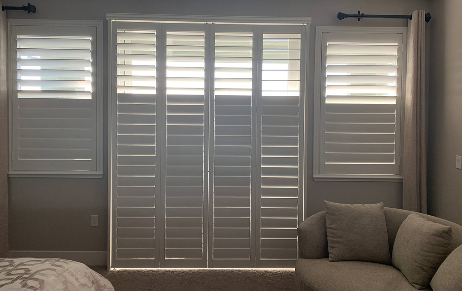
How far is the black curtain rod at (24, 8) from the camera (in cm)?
284.0
